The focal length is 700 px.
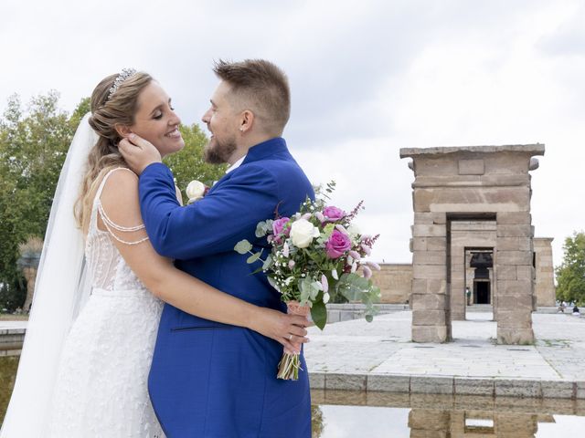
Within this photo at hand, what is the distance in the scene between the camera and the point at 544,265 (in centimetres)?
3919

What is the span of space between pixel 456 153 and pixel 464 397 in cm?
802

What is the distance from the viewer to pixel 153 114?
3195mm

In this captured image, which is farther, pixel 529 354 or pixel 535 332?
pixel 535 332

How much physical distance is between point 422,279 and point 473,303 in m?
41.0

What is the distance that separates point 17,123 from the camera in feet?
119

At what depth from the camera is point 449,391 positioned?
841 cm

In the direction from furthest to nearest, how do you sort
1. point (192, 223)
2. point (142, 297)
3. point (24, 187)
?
point (24, 187) → point (142, 297) → point (192, 223)

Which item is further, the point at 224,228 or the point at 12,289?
the point at 12,289

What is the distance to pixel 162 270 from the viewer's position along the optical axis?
2.78 meters

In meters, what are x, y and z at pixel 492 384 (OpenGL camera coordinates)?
(2.39, -1.98, -8.38)

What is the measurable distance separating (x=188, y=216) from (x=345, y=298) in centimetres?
67

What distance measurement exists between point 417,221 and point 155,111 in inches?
500

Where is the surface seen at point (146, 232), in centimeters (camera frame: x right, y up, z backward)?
(-58, -5, -281)

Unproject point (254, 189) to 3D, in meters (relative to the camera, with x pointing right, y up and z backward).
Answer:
(-0.14, 0.11, -2.65)

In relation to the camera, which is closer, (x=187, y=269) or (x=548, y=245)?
(x=187, y=269)

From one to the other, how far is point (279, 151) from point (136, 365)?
1.08m

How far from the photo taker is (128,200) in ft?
9.53

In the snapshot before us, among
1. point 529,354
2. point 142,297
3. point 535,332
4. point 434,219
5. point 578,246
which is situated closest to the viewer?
point 142,297

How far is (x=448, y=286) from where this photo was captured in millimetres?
15773

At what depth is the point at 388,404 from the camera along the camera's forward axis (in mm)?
7938

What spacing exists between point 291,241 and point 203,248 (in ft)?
1.09

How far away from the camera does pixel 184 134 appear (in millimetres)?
43750
